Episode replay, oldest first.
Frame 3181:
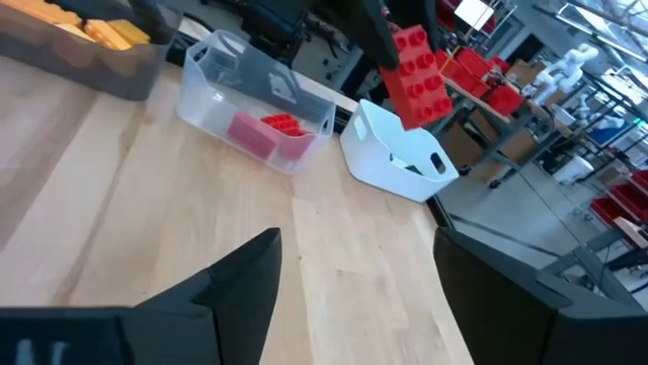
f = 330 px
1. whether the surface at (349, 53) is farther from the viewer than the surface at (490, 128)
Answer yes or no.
no
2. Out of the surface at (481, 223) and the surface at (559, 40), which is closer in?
the surface at (481, 223)
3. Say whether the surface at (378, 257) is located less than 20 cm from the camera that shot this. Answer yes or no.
no
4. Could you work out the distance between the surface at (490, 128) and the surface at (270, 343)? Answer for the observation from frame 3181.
359 cm
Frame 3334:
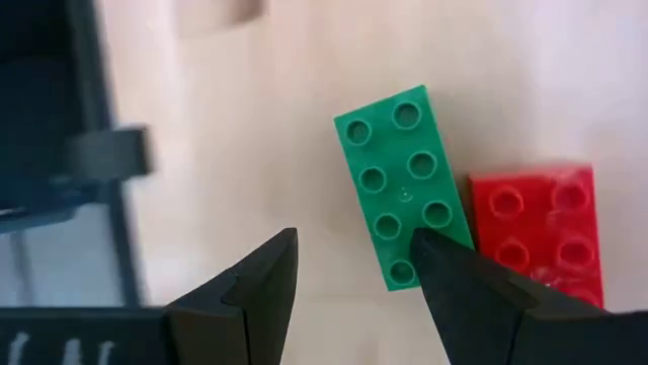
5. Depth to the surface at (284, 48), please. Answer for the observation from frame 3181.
50 cm
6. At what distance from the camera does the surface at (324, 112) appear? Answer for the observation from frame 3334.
11 cm
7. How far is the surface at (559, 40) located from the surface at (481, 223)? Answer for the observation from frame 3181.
332 cm
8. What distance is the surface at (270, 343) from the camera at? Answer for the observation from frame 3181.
26 cm
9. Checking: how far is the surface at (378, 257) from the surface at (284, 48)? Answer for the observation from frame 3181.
34 cm
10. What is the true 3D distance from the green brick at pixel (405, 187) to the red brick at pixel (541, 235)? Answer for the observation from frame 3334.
4 cm
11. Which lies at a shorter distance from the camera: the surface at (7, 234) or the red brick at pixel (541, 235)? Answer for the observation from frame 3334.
the red brick at pixel (541, 235)
